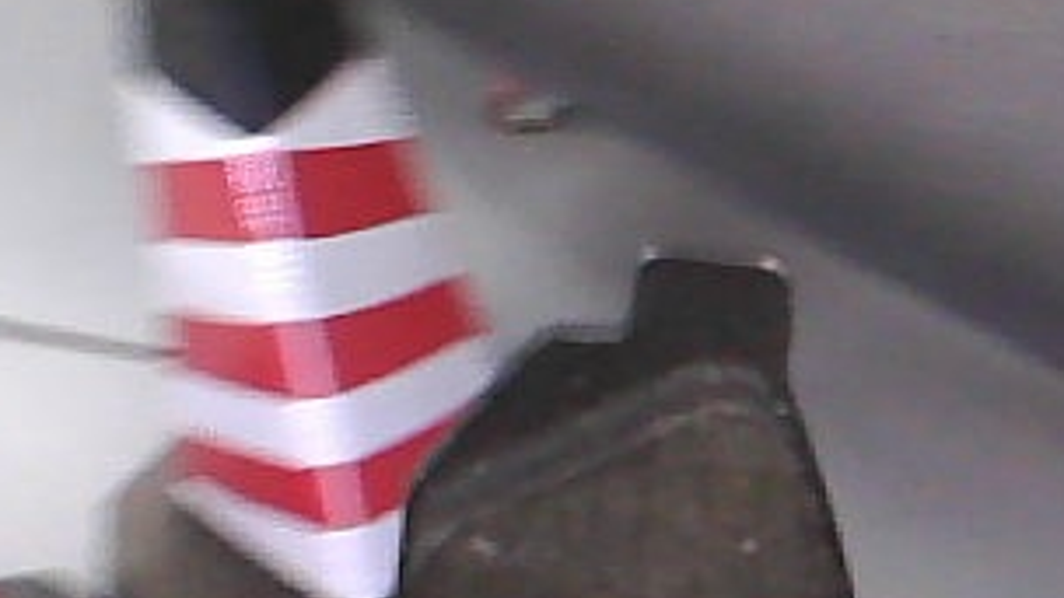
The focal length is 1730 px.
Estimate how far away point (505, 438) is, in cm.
13.9
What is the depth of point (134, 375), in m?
1.603
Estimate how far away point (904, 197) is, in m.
0.587
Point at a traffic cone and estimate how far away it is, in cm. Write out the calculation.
Location: (330, 330)
Opposite edges: (168, 318), (483, 322)
Size in pixels = √((483 − 168)² + (322 − 318)²) = 315 px
Physical size ≈ 21.8 cm
Distance from the camera = focal length × physical size / size in pixels = 1730 × 21.8 / 315 = 119.7 cm
